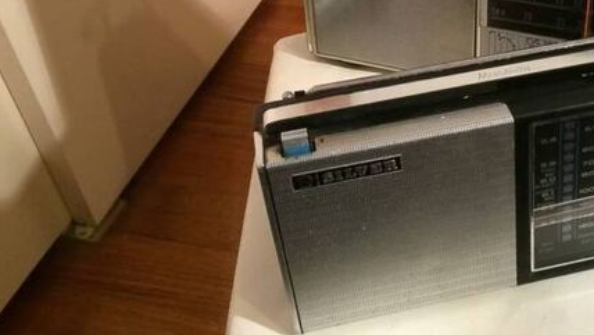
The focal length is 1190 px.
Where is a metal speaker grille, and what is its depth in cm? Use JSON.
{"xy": [401, 216], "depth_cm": 60.8}
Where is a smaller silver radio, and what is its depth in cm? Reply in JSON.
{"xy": [497, 170], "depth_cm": 60.6}
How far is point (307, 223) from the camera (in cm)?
59.9
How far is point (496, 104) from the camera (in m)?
0.601
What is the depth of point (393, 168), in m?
0.594
